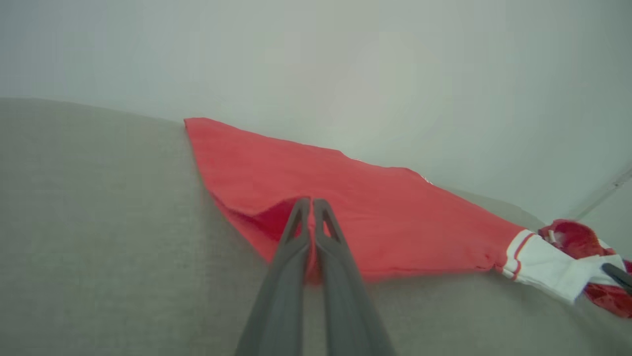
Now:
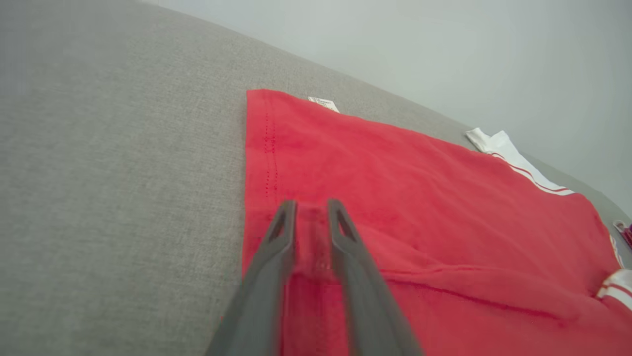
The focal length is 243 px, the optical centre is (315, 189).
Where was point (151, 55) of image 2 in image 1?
[82, 166]
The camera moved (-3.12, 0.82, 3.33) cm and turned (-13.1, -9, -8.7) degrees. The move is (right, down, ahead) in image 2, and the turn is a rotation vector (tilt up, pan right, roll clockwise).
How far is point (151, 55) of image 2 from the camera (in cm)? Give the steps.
Same point in image 1: (82, 166)
Lens distortion: too large to triangulate
Depth ≈ 18.0 cm
